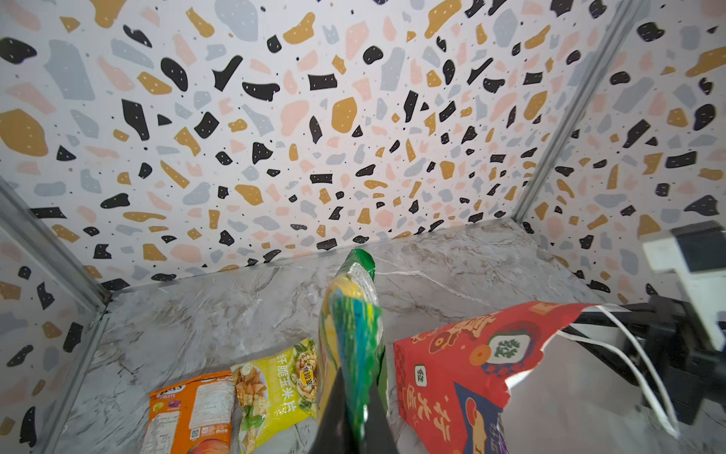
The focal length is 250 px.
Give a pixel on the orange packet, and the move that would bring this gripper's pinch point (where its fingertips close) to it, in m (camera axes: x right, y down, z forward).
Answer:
[188,413], offset (-0.261, 0.199, 0.297)

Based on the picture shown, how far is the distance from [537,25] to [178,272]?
0.945 meters

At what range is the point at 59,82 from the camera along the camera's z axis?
36.1 centimetres

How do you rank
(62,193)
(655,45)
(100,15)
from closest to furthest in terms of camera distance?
1. (100,15)
2. (62,193)
3. (655,45)

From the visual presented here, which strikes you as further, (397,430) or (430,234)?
(430,234)

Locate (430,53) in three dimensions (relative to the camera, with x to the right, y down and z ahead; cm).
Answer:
(14.1, -34.0, 49.9)

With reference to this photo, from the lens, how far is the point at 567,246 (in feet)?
2.498

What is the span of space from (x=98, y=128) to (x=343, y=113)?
40.5 cm

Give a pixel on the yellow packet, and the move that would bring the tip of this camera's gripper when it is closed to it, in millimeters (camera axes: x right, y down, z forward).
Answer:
(275, 388), offset (-131, 170, 309)

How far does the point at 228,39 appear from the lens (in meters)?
0.393

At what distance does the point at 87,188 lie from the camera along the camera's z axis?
1.471ft

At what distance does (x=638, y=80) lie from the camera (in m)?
0.569

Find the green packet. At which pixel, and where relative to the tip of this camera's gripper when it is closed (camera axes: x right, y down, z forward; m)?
(354, 322), offset (0.000, -0.025, -0.009)

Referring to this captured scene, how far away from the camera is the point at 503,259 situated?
71.4cm

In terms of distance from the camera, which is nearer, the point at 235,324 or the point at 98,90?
the point at 98,90

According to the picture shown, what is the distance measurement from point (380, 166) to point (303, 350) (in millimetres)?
416

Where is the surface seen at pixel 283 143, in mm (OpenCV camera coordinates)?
(-151, -181, 514)

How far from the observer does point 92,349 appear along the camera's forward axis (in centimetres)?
49.8

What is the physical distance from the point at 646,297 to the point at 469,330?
2.034ft

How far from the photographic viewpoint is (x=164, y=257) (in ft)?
1.900
